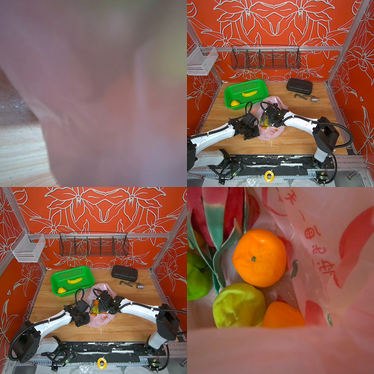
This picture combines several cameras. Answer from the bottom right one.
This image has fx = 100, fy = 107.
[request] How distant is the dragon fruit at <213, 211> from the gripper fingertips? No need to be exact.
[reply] Distance is 0.13 metres.
